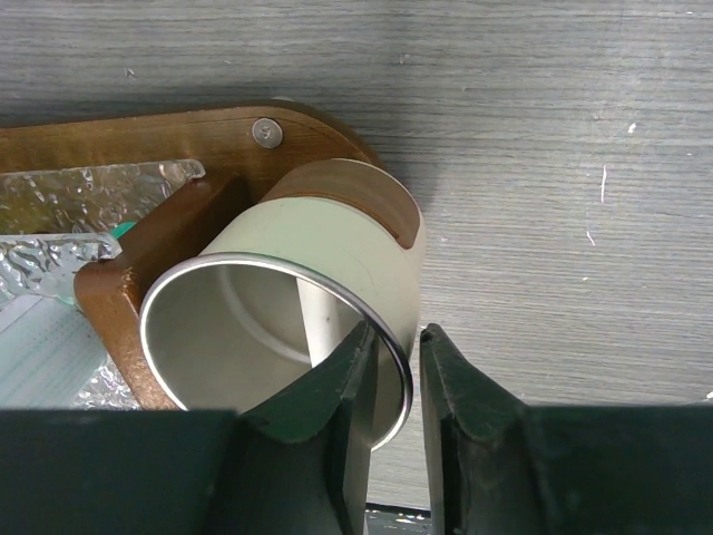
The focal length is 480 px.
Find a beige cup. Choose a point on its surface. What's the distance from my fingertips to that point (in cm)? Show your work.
Where the fingertips would meet: pixel (395, 332), depth ~ 14.9 cm
Beige cup: pixel (308, 268), depth ~ 11.8 cm
Ahead = object depth - fingertip depth = 11.8 - 14.9 = -3.1 cm
Right of the fingertips ~ -2.1 cm
Down from the fingertips ~ -1.9 cm
Total distance = sqrt(ahead**2 + right**2 + down**2) = sqrt((-3.1)**2 + (-2.1)**2 + (-1.9)**2) = 4.2 cm
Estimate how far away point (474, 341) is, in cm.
26.1
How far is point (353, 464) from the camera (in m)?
0.085
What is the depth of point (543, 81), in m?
0.184
